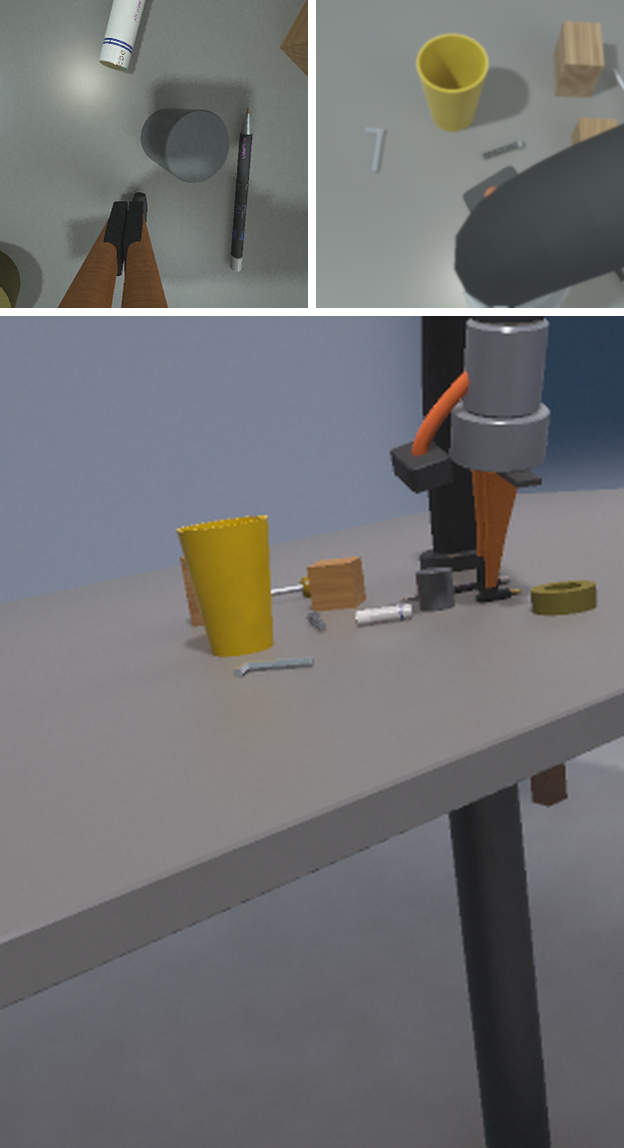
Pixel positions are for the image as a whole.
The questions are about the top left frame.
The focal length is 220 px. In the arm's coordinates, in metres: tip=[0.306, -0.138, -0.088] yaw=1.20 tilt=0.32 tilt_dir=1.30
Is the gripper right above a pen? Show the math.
Pen: at (241, 193)
Spot straight below the gripper: (124, 205)
Error right in the picture ≈ 0.079 m
Error up in the picture ≈ -0.002 m
Picture right, in the arm's axes = (cos(yaw), sin(yaw)) = (cos(1.20), sin(1.20)) = (0.362, 0.932)
Picture up, in the arm's axes = (-sin(yaw), cos(yaw)) = (-0.932, 0.362)
Move = error right · picture right + error up · picture up = 0.079 · (0.362, 0.932) + (-0.002) · (-0.932, 0.362) = (0.030, 0.073) m
Goal = tip + move = (0.306, -0.138) + (0.030, 0.073) = (0.336, -0.065) m
Length of the move = √(0.030² + 0.073²) = 0.079 m
Lined up (within 0.02 m)? 0.079 ≥ 0.02, so no
